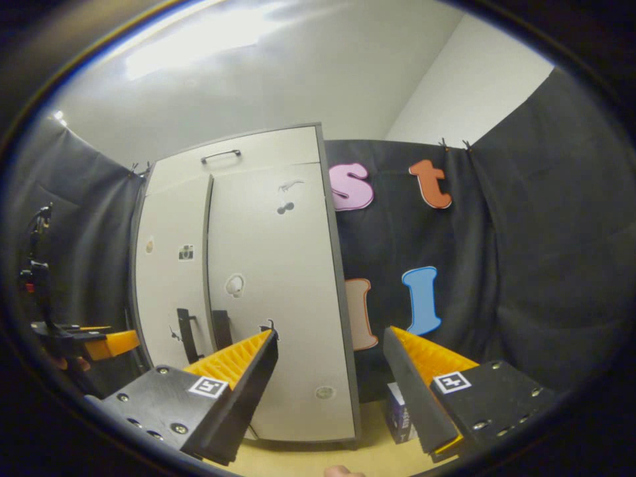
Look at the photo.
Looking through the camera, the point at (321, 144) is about 0.52 meters away.
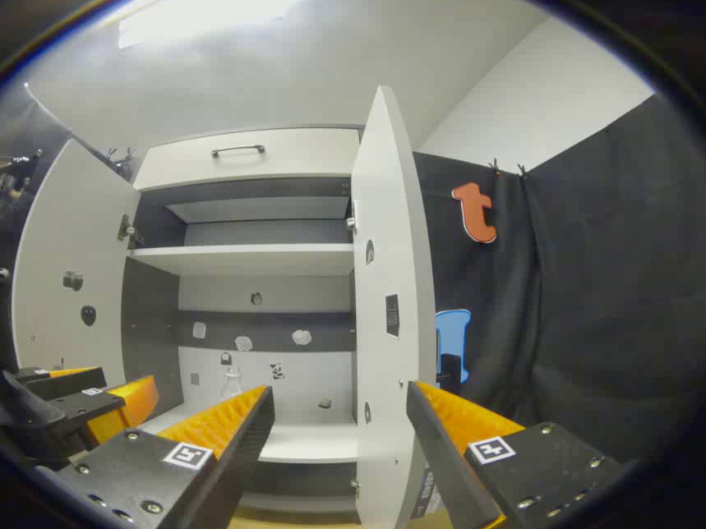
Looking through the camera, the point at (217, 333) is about 0.67 meters away.
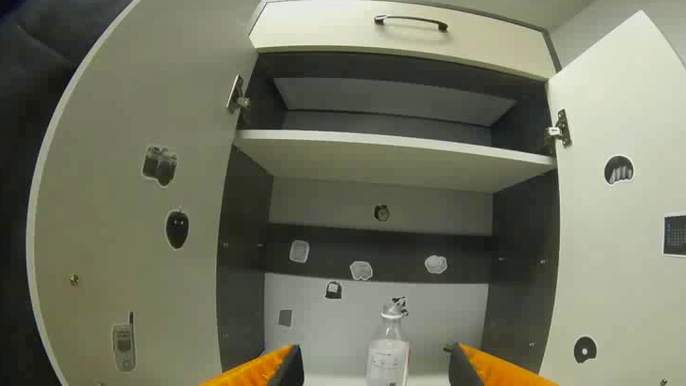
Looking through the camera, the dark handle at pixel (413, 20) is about 0.42 meters away.
